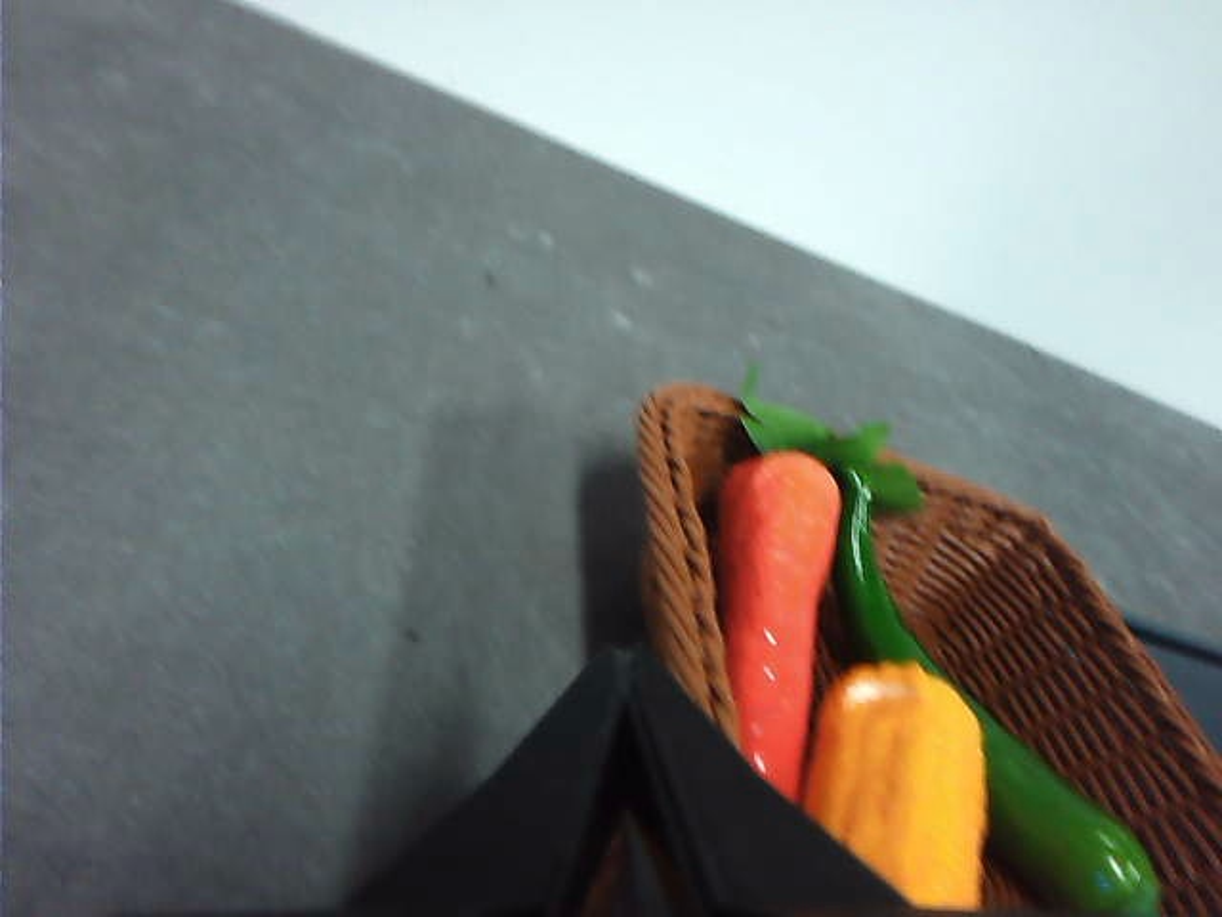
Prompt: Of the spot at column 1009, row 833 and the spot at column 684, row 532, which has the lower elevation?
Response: spot at column 1009, row 833

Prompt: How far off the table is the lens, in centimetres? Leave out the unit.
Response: 20.7

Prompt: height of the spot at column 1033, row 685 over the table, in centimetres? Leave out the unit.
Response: 3.2

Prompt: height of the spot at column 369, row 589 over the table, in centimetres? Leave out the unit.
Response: 0.0

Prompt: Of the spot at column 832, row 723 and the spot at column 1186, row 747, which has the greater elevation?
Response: spot at column 1186, row 747

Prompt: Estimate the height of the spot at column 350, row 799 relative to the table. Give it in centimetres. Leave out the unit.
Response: 0.0

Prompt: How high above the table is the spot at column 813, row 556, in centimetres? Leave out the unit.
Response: 6.0

